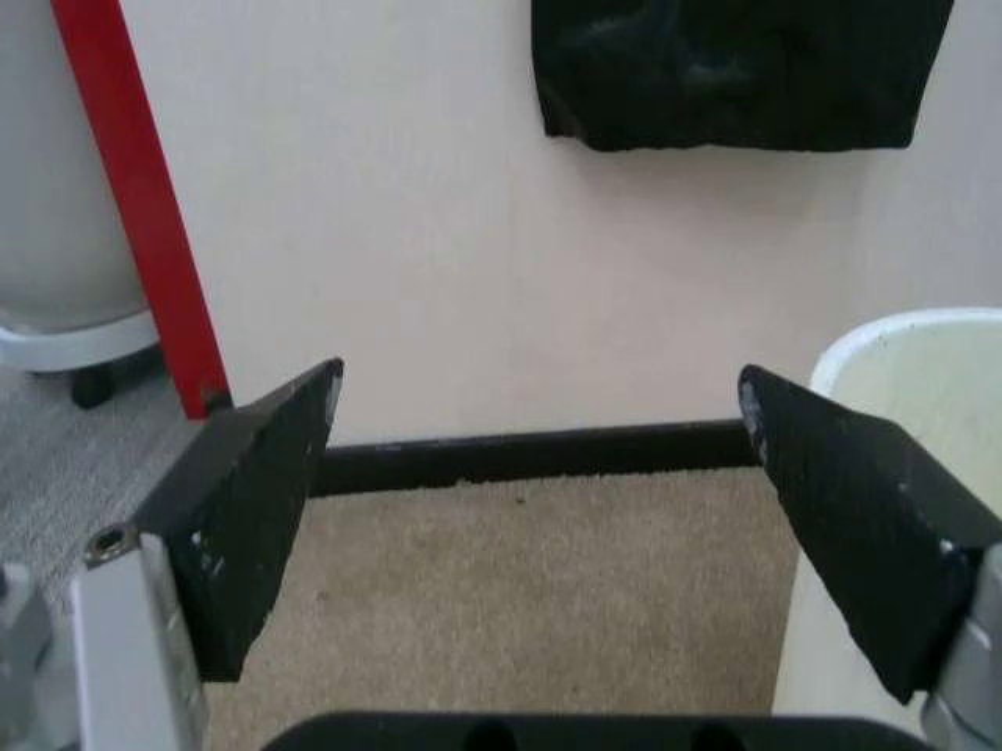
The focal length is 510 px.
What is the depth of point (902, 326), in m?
0.298
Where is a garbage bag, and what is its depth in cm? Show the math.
Location: (760, 74)
Edge pixels: (536, 75), (927, 75)
Span in pixels = 927 - 536 = 391 px
Real span ~ 31.8 cm
Depth = focal length * real span / span in pixels = 510 * 31.8 / 391 = 41.5 cm
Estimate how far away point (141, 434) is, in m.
0.766
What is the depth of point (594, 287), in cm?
54.7
